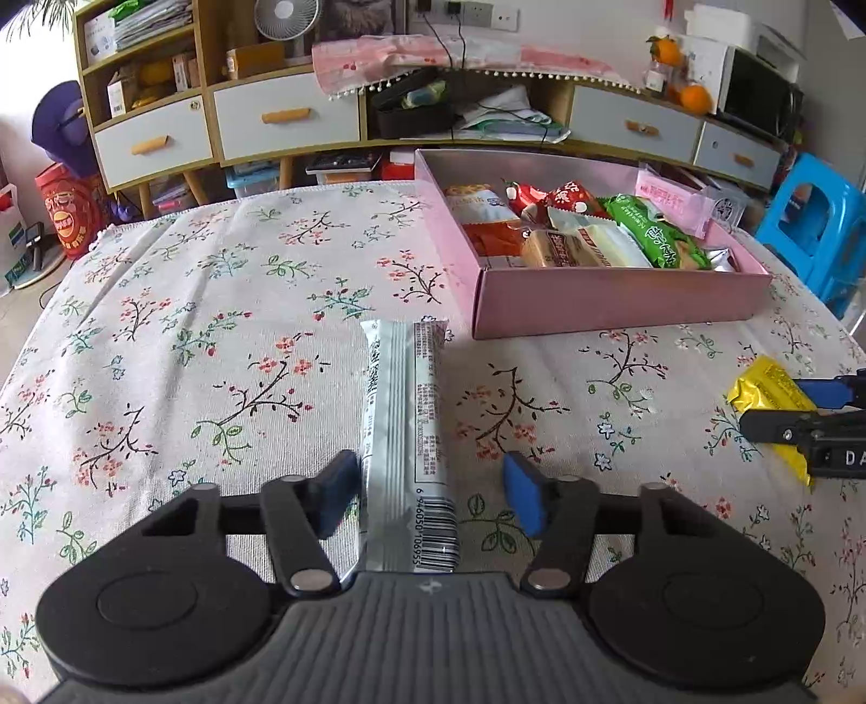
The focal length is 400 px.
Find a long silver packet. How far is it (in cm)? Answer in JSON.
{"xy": [407, 519], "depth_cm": 11.9}
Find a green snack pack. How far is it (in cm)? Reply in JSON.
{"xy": [666, 245], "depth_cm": 23.3}
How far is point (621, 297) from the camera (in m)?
0.209
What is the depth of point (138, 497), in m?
0.141
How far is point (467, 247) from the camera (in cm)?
19.5
